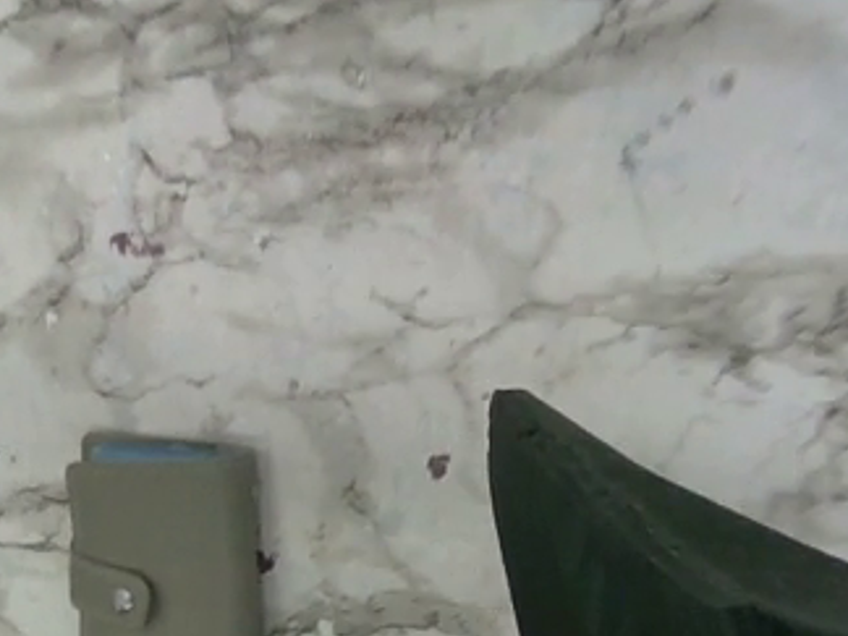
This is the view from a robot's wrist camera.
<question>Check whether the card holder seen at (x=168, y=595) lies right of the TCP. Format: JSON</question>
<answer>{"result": false}</answer>
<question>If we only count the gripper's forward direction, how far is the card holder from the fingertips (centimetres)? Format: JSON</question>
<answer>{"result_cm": 7.6}</answer>
